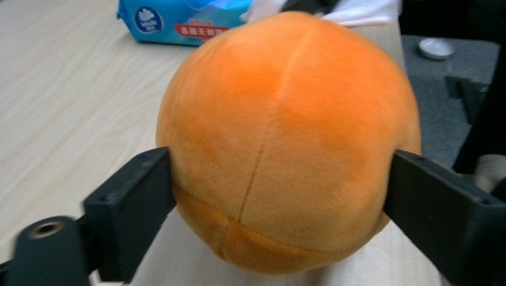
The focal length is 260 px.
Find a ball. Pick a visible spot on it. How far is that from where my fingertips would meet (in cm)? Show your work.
Where the fingertips would meet: at (275, 160), depth ≈ 11.4 cm
Ball: at (287, 130), depth ≈ 6.9 cm
Ahead = object depth − fingertip depth = 6.9 − 11.4 = -4.5 cm
Right of the fingertips ≈ -0.1 cm
Down from the fingertips ≈ -1.1 cm
Straight-line distance = √(ahead² + right² + down²) = √((-4.5)² + (-0.1)² + (-1.1)²) = 4.6 cm
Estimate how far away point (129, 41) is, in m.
0.32
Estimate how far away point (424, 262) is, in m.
0.15
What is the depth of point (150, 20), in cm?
28.5
